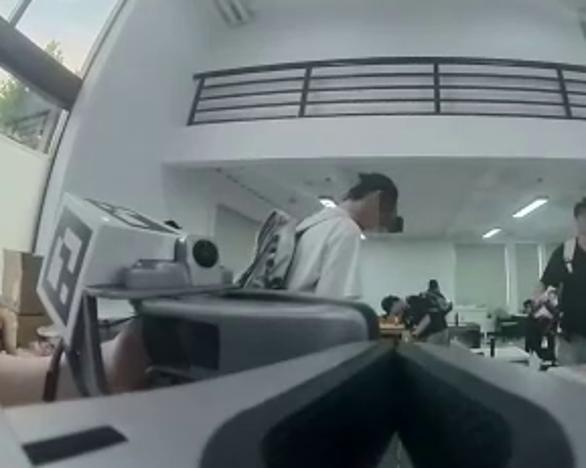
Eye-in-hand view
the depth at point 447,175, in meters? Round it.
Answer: 3.31 m
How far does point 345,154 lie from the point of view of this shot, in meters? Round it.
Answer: 2.94 m
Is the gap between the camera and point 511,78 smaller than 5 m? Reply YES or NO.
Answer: YES
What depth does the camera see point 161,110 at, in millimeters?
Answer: 3618 mm
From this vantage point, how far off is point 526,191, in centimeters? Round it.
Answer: 317 cm
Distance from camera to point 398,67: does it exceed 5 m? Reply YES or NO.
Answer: NO
